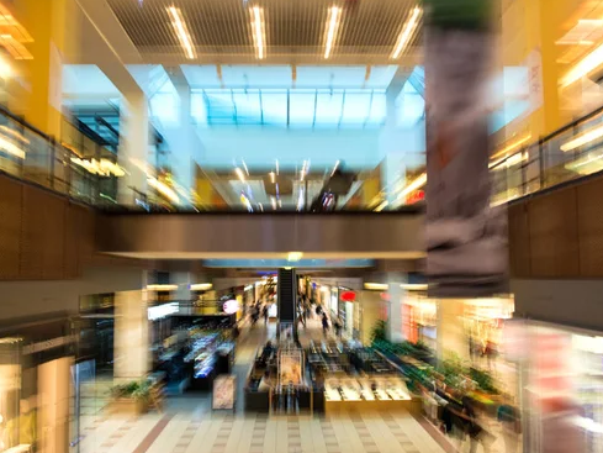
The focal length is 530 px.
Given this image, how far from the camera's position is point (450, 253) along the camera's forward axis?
5.54m

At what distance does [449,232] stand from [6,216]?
4.80 metres

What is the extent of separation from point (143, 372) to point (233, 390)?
3159 mm

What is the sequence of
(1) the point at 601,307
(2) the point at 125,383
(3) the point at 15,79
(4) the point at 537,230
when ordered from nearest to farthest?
1. (1) the point at 601,307
2. (4) the point at 537,230
3. (3) the point at 15,79
4. (2) the point at 125,383

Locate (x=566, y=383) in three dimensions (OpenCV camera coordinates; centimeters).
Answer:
(339, 200, 674)

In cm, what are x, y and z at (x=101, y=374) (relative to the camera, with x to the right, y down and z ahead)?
(-510, 378, 1369)

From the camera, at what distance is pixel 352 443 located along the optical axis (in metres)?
9.91

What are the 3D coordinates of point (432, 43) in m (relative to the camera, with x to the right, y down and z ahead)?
(1.47, -2.04, 5.88)

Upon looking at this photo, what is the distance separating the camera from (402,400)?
39.5ft

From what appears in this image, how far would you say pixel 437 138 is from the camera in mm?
5744

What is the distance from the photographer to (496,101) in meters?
6.15

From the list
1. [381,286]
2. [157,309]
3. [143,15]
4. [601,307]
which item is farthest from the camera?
[381,286]

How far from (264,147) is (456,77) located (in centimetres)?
590

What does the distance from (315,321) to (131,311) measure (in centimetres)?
2739

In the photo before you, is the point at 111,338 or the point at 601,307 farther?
the point at 111,338

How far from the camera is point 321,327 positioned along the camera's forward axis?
34508 millimetres

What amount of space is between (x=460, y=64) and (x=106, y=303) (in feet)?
33.4

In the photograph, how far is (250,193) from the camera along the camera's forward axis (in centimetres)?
988

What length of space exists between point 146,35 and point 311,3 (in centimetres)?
337

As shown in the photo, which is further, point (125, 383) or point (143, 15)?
point (125, 383)

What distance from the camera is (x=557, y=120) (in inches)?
283

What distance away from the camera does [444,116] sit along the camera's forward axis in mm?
5693

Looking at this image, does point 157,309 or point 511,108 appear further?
point 157,309
